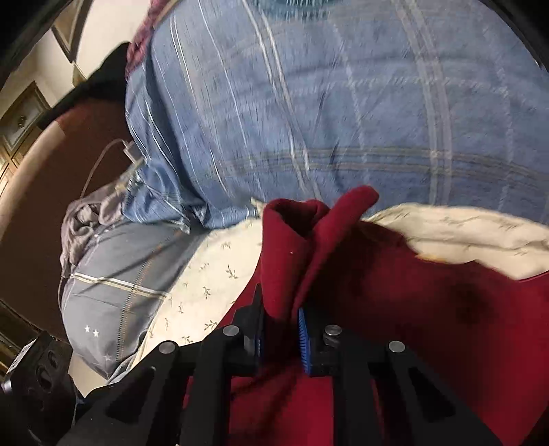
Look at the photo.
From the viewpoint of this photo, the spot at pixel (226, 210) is 360 mm away.
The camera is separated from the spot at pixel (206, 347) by 61 mm.
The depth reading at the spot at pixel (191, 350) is 63 mm.
